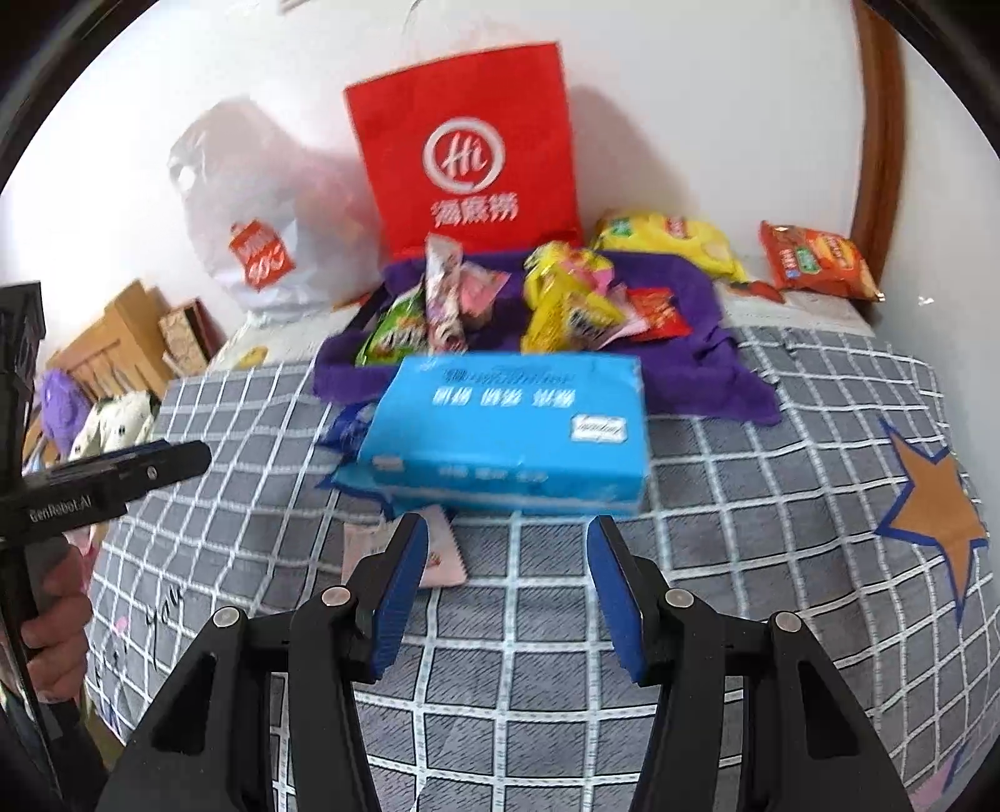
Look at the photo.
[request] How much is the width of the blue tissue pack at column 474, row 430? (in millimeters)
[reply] About 93 mm.
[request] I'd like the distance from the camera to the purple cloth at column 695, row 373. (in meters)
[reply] Close to 0.235 m.
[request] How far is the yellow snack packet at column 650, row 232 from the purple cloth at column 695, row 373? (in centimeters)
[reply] Roughly 24.4 cm.
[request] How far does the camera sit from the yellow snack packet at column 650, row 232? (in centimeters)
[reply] I'd estimate 38.5 cm.
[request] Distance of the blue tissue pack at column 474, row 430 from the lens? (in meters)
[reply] Estimated at 0.199 m.
